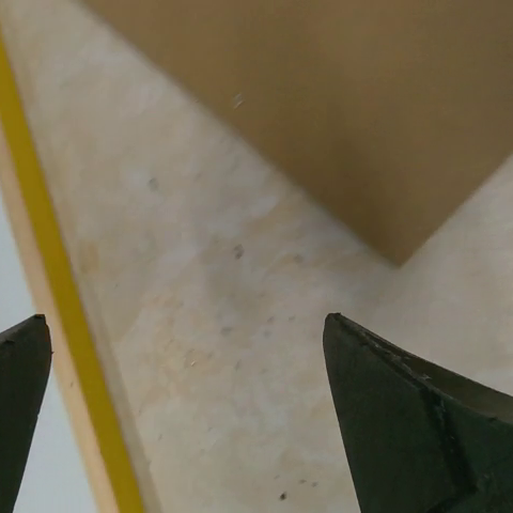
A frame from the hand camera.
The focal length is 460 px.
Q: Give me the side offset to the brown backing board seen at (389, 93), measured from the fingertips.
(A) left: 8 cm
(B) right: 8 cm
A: B
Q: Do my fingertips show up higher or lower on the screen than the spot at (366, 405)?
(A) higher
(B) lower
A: A
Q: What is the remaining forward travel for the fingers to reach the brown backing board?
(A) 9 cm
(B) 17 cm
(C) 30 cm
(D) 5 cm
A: A
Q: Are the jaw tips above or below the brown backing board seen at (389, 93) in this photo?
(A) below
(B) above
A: A
